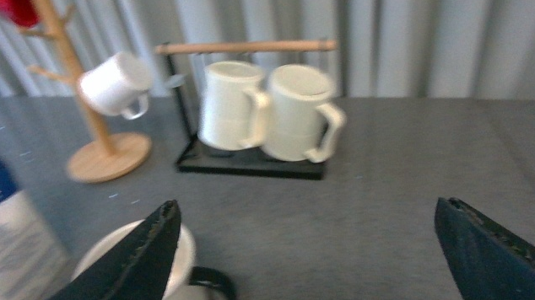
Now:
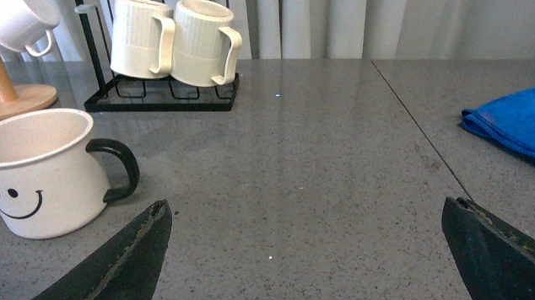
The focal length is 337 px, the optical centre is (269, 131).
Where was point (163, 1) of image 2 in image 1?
[252, 59]
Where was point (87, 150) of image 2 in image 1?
[190, 284]
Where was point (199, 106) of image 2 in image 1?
[288, 174]
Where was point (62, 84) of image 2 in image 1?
[153, 130]
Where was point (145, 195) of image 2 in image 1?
out of view
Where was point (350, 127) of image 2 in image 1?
hidden
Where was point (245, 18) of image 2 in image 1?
[334, 56]
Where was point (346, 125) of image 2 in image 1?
hidden
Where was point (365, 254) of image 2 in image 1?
out of view
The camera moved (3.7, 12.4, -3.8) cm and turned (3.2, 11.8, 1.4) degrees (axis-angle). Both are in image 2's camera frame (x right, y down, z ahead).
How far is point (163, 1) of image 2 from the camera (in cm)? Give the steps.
Same point in image 1: (252, 59)
Lens distortion: small
Corrected for the turn = (252, 59) rotated by (-3.2, -11.8, -1.4) degrees = (180, 78)
Parallax in y = 78 - 1 = 77 px
Pixels from centre = 78 - 131 = -53 px
Depth = (focal length * move down - pixels from centre * move ahead) / parallax = (337 * 12.4 - (-53) * (-3.8)) / 77 = (4178.8 - 201.4) / 77 = 3977.4 / 77 = 51.7 cm
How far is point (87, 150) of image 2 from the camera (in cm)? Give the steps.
Same point in image 1: (190, 284)
Lens distortion: small
Corrected for the turn = (190, 284) rotated by (-3.2, -11.8, -1.4) degrees = (113, 323)
Parallax in y = 323 - 150 = 173 px
Pixels from centre = 323 - 131 = 192 px
Depth = (focal length * move down - pixels from centre * move ahead) / parallax = (337 * 12.4 - 192 * (-3.8)) / 173 = (4178.8 - (-729.6)) / 173 = 4908.4 / 173 = 28.4 cm
